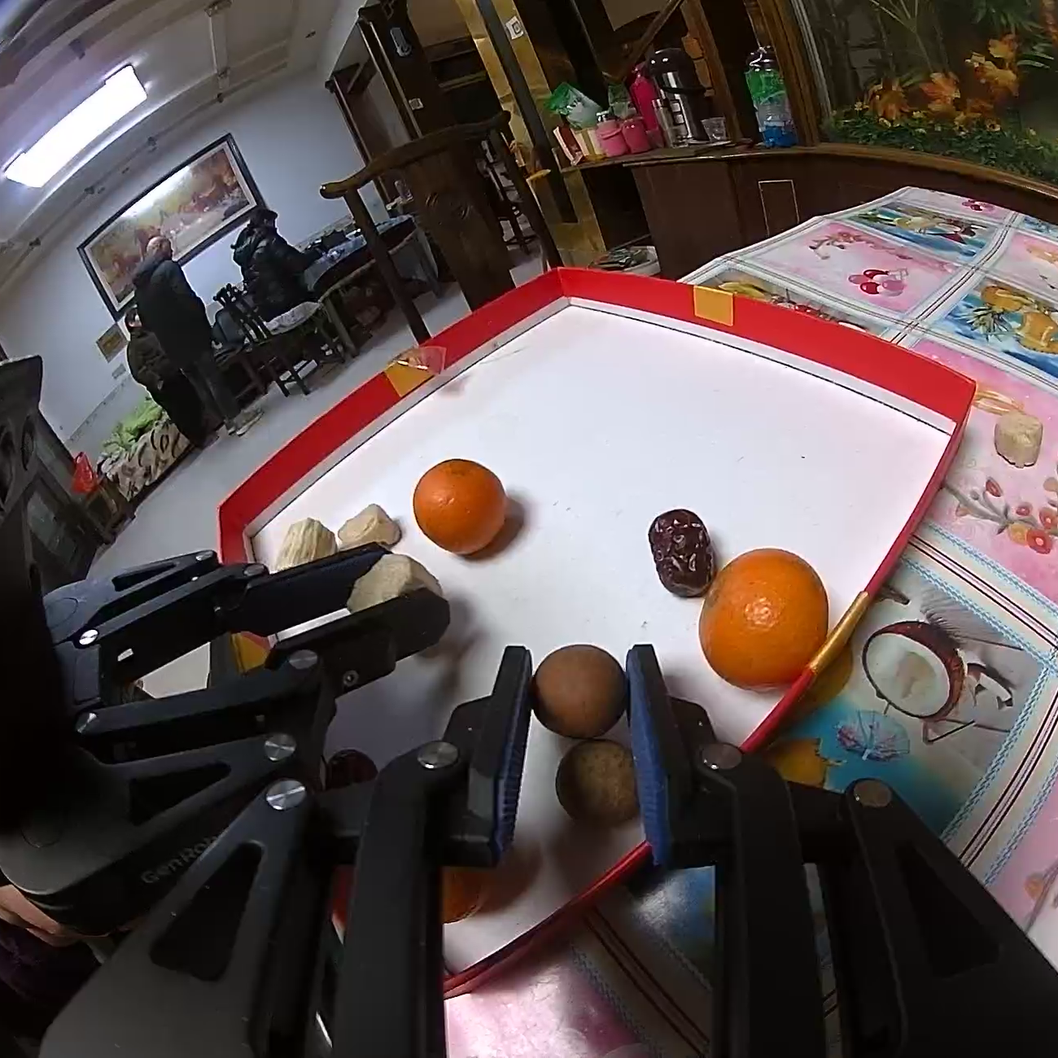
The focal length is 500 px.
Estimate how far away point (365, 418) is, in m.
0.263
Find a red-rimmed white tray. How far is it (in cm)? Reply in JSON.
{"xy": [767, 315], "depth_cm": 20.3}
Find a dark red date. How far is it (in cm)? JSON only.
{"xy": [680, 553], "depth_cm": 14.0}
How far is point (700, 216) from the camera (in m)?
1.249
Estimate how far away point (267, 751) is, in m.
0.078
